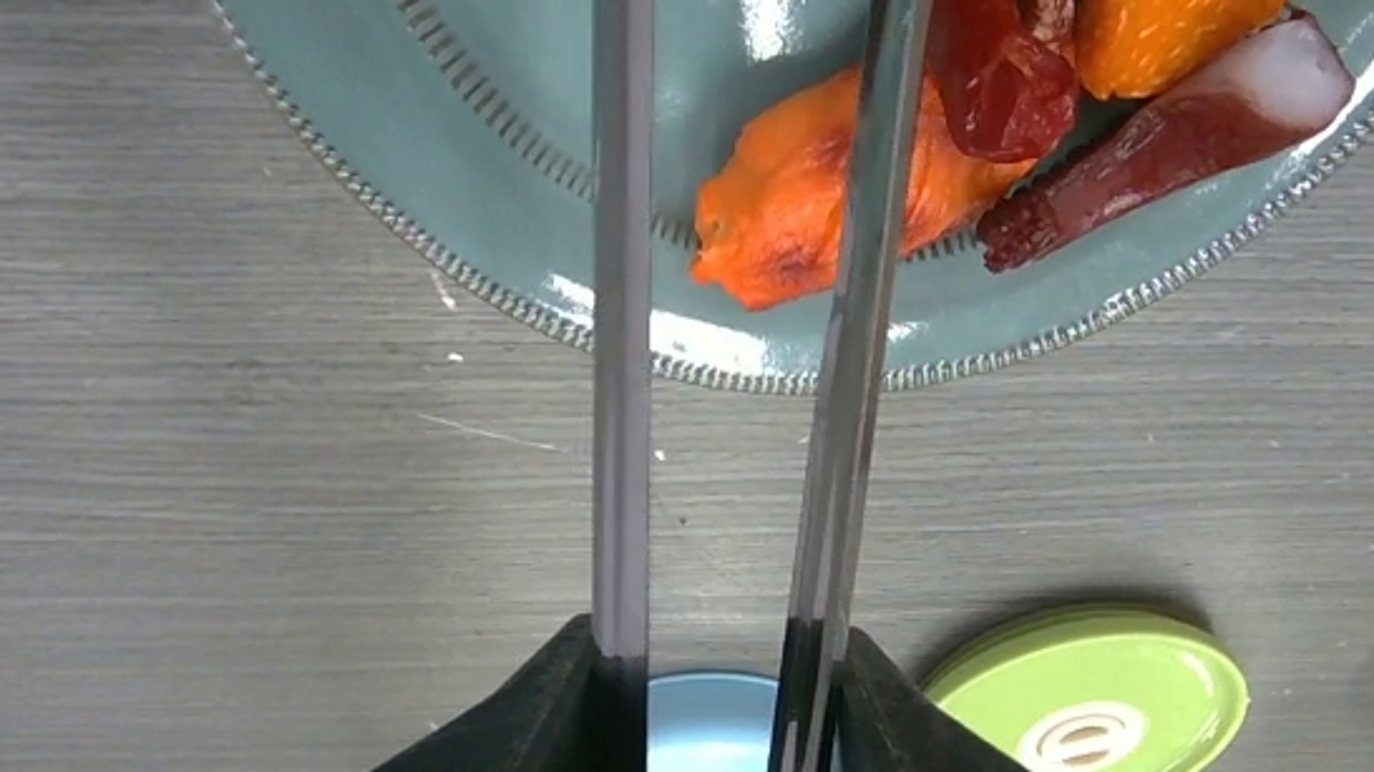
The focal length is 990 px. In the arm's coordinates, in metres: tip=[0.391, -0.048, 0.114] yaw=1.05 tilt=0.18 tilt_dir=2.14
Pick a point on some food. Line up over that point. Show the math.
Food: pixel (1279, 86)
Where the gripper would land: (683, 364)
Error right in the picture ≈ 0.093 m
Error up in the picture ≈ 0.063 m
Picture right, in the arm's axes = (cos(yaw), sin(yaw)) = (cos(1.05), sin(1.05)) = (0.498, 0.867)
Picture up, in the arm's axes = (-sin(yaw), cos(yaw)) = (-0.867, 0.498)
Move = error right × picture right + error up × picture up = 0.093 × (0.498, 0.867) + 0.063 × (-0.867, 0.498) = (-0.008, 0.112) m
Goal = tip + move = (0.391, -0.048) + (-0.008, 0.112) = (0.383, 0.064) m
Distance to move = √((-0.008)² + 0.112²) = 0.112 m
Lined up before the move (within 0.02 m)? 0.112 ≥ 0.02, so no
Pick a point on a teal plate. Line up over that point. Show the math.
Teal plate: pixel (416, 44)
Where the gripper would land: (683, 364)
Error right in the picture ≈ -0.044 m
Error up in the picture ≈ 0.062 m
Picture right, in the arm's axes = (cos(yaw), sin(yaw)) = (cos(1.05), sin(1.05)) = (0.498, 0.867)
Picture up, in the arm's axes = (-sin(yaw), cos(yaw)) = (-0.867, 0.498)
Move = error right × picture right + error up × picture up = -0.044 × (0.498, 0.867) + 0.062 × (-0.867, 0.498) = (-0.076, -0.007) m
Goal = tip + move = (0.391, -0.048) + (-0.076, -0.007) = (0.315, -0.055) m
Distance to move = √((-0.076)² + (-0.007)²) = 0.076 m
Lined up before the move (within 0.02 m)? 0.076 ≥ 0.02, so no
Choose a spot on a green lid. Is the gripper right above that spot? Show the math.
Green lid: pixel (1111, 697)
Where the gripper would land: (683, 364)
Error right in the picture ≈ 0.140 m
Error up in the picture ≈ -0.143 m
Picture right, in the arm's axes = (cos(yaw), sin(yaw)) = (cos(1.05), sin(1.05)) = (0.498, 0.867)
Picture up, in the arm's axes = (-sin(yaw), cos(yaw)) = (-0.867, 0.498)
Move = error right × picture right + error up × picture up = 0.140 × (0.498, 0.867) + (-0.143) × (-0.867, 0.498) = (0.194, 0.050) m
Goal = tip + move = (0.391, -0.048) + (0.194, 0.050) = (0.585, 0.002) m
Distance to move = √(0.194² + 0.050²) = 0.200 m
Lined up (within 0.02 m)? 0.200 ≥ 0.02, so no
